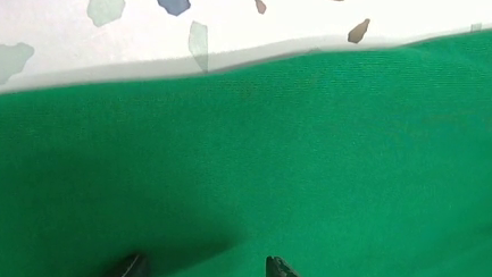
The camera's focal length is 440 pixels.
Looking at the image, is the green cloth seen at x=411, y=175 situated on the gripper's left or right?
right
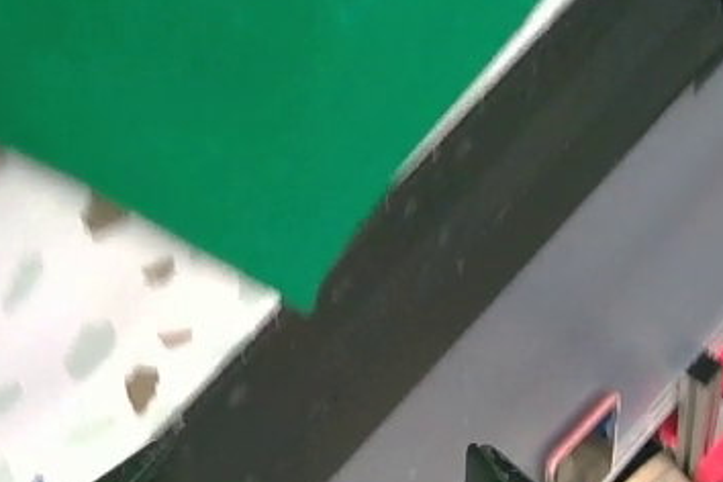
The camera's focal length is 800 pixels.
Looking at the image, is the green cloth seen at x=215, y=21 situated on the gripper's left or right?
left
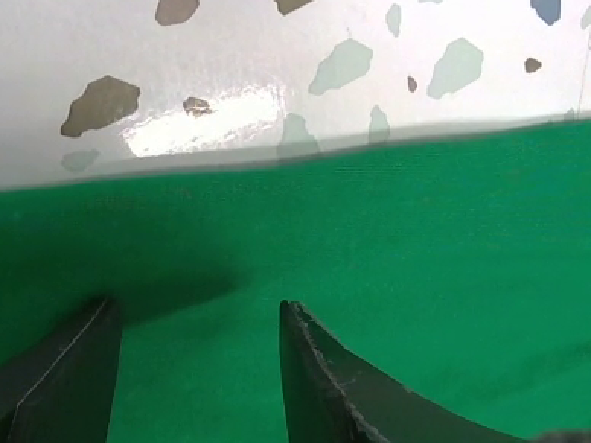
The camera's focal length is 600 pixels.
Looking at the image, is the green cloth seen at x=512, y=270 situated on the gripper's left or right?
right
